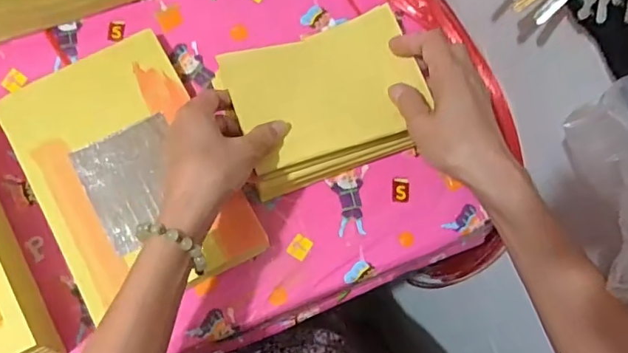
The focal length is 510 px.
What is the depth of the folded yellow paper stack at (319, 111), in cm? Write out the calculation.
Edge pixels: (240, 128), (417, 63)
Real size ≈ 16.1 cm
Size in pixels = √((417 - 240)² + (128 - 63)²) = 189 px
Distance from the camera = focal length · real size / size in pixels = 510 · 16.1 / 189 = 43.4 cm
